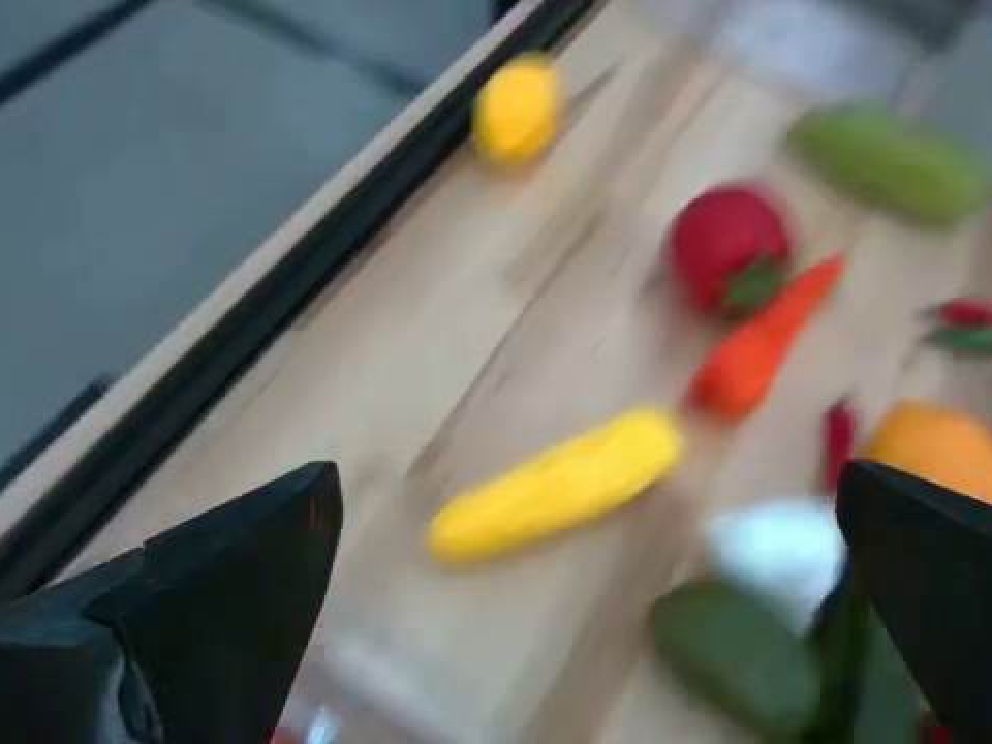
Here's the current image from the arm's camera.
To widen the gap between the orange-yellow fruit near 933,443 and the orange carrot near 736,375 by nudging only the orange carrot near 736,375, which side of the orange carrot near 736,375 do you touch, left or right, in the camera's view? -> Right.
The arm sets a ruler down so it separates the orange carrot near 736,375 from the orange-yellow fruit near 933,443. Which side of the ruler is the orange-yellow fruit near 933,443 on in the image, right or left? -> Right.
